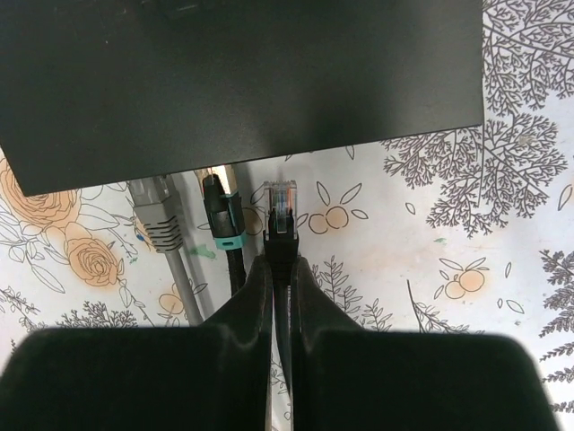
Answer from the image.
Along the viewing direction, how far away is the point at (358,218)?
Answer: 14.1 cm
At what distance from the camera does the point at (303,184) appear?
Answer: 13.9 cm
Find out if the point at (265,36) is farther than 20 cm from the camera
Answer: No
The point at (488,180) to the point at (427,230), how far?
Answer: 2.8 cm
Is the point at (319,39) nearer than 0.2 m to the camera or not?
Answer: Yes
